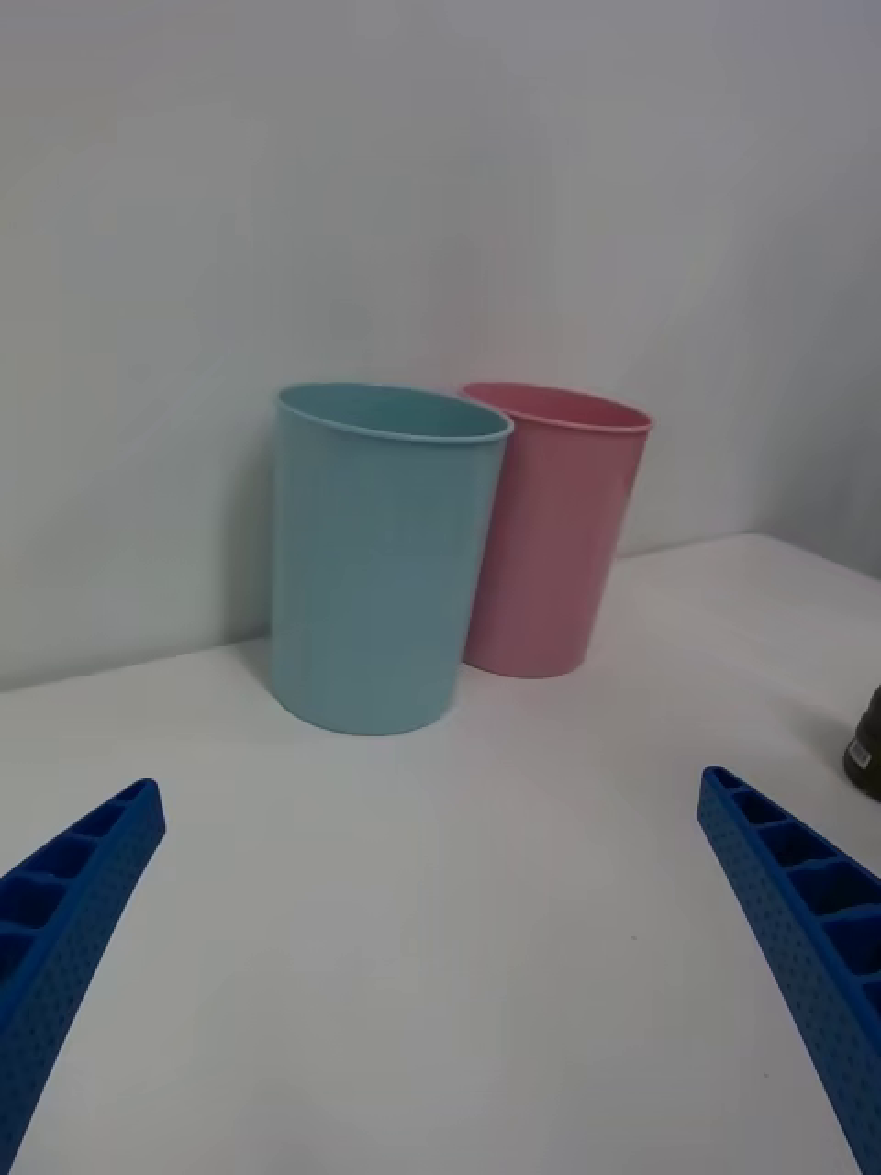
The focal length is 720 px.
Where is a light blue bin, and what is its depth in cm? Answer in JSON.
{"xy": [380, 527], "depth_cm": 44.1}
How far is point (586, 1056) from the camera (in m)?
0.315
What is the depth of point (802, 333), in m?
0.903
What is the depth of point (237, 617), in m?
0.595
